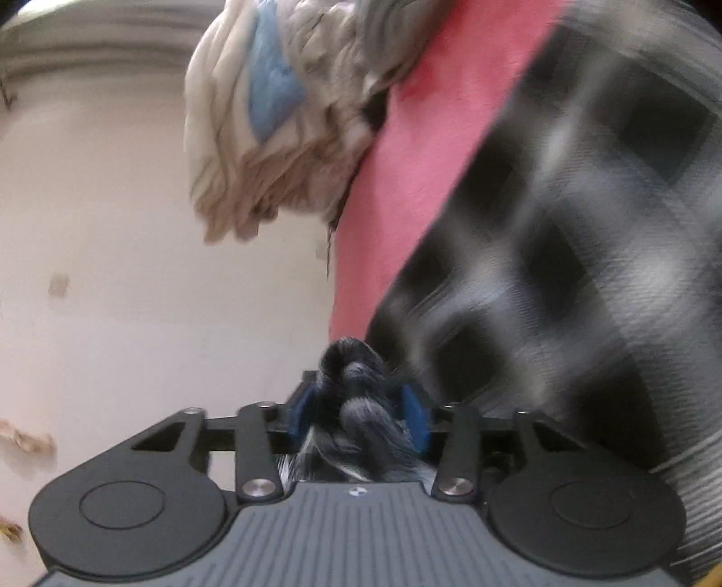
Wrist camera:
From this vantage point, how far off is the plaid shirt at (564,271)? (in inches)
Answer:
Roughly 3.2 in.
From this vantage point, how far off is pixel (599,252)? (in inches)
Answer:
Roughly 2.7 in.
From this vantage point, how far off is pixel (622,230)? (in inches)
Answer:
Roughly 2.4 in.
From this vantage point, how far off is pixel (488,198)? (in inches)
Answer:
Roughly 4.5 in.
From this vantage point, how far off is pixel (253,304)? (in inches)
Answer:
Roughly 45.0 in.
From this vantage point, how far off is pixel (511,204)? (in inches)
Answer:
Roughly 4.0 in.
